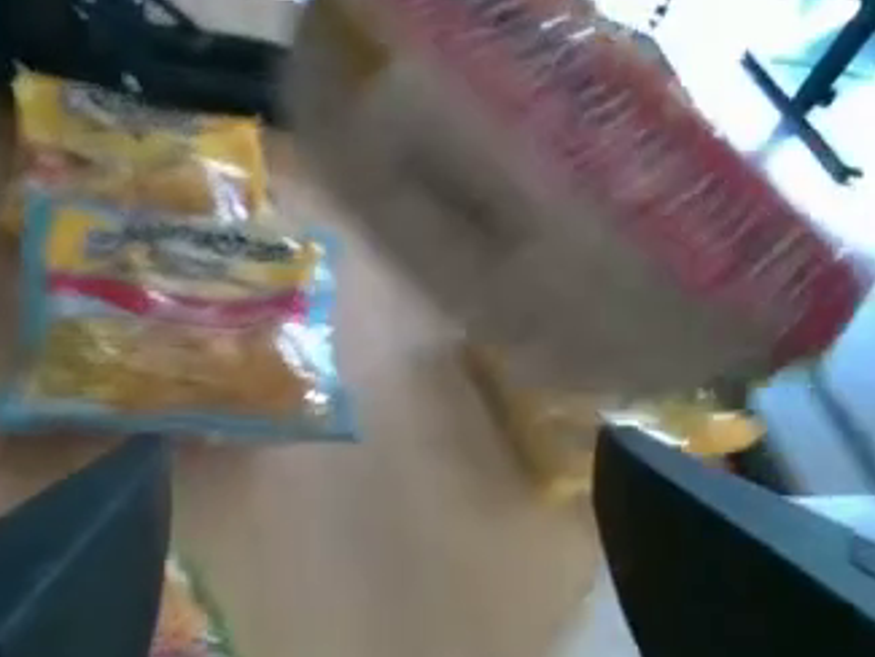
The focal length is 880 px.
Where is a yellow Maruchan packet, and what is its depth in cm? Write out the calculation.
Location: (117, 152)
Endpoints: (20, 153), (262, 153)
Apparent size = 262 - 20 = 242 px
Actual size ~ 12.6 cm
Depth = focal length * actual size / apparent size = 880 * 12.6 / 242 = 45.8 cm
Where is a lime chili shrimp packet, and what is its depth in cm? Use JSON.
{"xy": [523, 160], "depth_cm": 15.2}
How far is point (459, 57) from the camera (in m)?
0.156
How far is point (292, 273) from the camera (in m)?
0.396
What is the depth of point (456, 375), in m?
0.444
